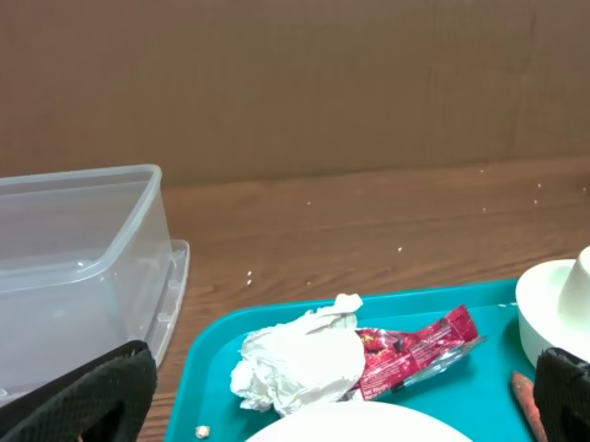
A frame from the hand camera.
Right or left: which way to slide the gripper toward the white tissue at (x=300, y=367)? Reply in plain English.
The lateral correction needed for the white tissue at (x=300, y=367) is to the left.

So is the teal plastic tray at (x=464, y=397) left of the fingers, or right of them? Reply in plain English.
To reach the teal plastic tray at (x=464, y=397), the hand has to go right.

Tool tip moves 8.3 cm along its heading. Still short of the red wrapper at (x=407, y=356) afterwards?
Yes.

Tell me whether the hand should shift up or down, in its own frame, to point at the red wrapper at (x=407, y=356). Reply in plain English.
To aim directly at the red wrapper at (x=407, y=356), the end effector must shift, in its own frame, down.

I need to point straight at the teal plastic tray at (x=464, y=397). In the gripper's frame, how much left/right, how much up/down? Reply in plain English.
Aligning the claw with the teal plastic tray at (x=464, y=397) in the gripper frame takes 8.1 cm right and 15.4 cm down.

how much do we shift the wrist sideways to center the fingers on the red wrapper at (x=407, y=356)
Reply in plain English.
For the fingers to line up with the red wrapper at (x=407, y=356), the hand should shift 4.3 cm right.

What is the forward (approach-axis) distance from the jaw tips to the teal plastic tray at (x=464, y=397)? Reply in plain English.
The axial distance from the jaws to the teal plastic tray at (x=464, y=397) is 12.0 cm.

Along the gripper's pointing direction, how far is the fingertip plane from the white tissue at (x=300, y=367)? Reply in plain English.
The approach depth from the fingertips to the white tissue at (x=300, y=367) is about 11.5 cm.

